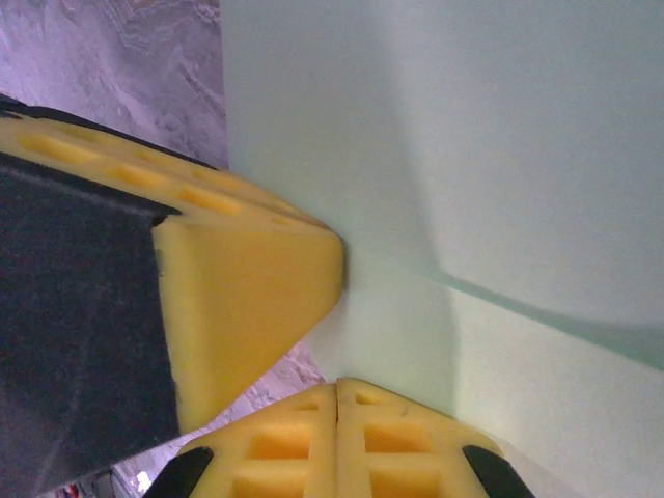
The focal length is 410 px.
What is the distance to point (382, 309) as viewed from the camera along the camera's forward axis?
8.2 cm

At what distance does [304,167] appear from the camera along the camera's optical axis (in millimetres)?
87

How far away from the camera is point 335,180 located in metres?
0.08

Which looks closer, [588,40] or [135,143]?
[588,40]

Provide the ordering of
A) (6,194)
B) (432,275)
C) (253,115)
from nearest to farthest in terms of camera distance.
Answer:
(6,194) → (432,275) → (253,115)

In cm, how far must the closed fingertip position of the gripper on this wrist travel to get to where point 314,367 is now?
1.1

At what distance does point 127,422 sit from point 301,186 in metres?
0.05

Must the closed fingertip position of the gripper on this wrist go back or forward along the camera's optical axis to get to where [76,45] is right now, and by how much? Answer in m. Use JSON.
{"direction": "forward", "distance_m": 0.060}

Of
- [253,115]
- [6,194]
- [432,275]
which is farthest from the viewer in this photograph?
[253,115]

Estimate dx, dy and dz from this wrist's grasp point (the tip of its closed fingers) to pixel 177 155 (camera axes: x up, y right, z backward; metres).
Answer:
(0.057, -0.037, 0.000)

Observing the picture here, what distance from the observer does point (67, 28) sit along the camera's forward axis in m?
0.15

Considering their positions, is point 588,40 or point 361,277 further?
point 361,277

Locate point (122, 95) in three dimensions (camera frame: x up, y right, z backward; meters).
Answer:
(0.052, -0.071, -0.136)

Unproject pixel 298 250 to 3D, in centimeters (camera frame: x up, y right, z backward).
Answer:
(0.0, -0.6, -7.0)

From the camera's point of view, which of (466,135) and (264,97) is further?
(264,97)

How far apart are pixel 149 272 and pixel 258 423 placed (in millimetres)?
35

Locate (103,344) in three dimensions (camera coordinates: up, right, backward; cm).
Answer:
(-1.3, -3.2, -5.5)

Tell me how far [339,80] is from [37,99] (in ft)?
0.65

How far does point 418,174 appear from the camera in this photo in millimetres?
69

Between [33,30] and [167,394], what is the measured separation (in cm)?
20.2

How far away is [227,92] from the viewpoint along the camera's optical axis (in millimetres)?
98

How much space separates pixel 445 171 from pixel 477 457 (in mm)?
44

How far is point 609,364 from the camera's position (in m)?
0.06

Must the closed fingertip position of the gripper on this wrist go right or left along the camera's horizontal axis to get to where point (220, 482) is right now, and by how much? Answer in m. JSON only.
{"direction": "left", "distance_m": 0.017}

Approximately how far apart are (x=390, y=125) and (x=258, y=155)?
38 millimetres

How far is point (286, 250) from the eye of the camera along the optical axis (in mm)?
68

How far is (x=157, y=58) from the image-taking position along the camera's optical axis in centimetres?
11.6
